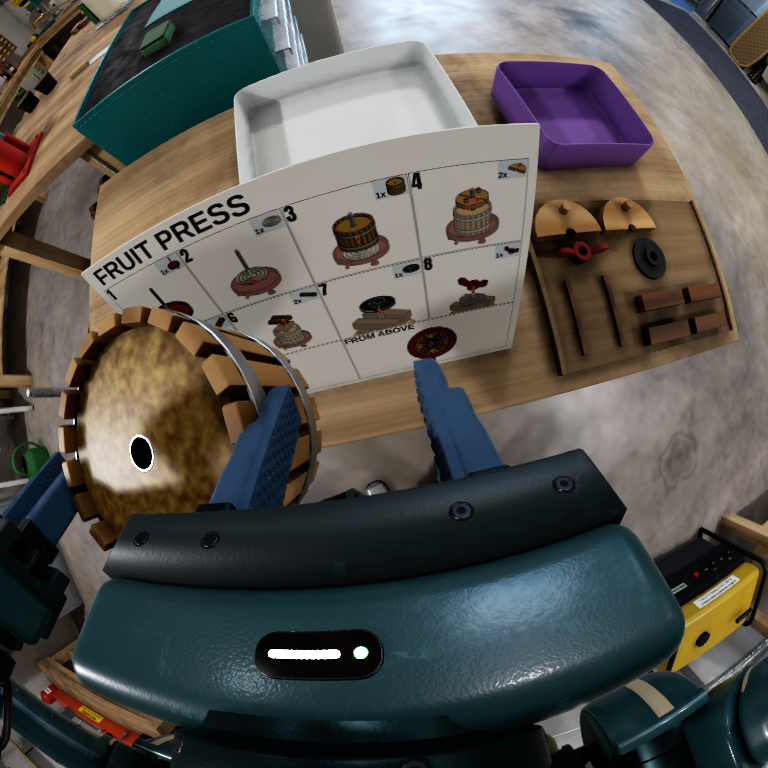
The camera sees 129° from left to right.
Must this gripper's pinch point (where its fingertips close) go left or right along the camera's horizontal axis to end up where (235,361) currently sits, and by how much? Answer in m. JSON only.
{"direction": "left", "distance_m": 0.049}

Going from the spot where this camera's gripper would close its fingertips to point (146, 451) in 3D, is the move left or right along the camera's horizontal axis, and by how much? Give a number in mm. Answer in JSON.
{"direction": "left", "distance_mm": 111}

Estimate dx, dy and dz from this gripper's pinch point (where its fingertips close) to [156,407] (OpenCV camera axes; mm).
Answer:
(-92, 7, -20)

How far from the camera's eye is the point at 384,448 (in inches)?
49.77

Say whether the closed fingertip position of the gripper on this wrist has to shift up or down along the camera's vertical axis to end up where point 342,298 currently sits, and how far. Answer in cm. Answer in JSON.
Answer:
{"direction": "up", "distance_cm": 8.7}

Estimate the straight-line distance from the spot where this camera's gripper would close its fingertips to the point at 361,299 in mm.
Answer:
198

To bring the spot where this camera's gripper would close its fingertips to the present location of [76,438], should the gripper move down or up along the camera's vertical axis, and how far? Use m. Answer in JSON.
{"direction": "down", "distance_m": 0.028}

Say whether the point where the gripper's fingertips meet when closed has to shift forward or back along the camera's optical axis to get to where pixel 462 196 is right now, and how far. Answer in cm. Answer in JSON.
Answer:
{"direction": "forward", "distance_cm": 9.1}

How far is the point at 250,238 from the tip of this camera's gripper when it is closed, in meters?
0.18

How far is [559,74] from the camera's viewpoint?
1.269 ft

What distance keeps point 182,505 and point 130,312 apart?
92 millimetres

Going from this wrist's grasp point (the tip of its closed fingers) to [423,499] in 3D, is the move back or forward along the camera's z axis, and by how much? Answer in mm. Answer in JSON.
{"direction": "back", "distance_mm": 90}

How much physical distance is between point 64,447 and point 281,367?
0.466ft

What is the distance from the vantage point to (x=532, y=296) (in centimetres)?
44.3

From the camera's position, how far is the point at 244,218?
0.756ft

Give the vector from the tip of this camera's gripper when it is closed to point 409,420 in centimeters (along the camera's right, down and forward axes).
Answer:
(4.8, 4.6, 30.6)

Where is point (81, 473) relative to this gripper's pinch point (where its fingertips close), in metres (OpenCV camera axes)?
(-0.162, 0.048, -0.015)

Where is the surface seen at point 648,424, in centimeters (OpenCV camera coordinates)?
(115.0, 17.6, 116.1)

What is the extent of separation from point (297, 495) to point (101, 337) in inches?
5.72

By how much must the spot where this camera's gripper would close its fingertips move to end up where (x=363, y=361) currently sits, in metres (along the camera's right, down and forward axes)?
(-0.012, -0.031, 0.268)
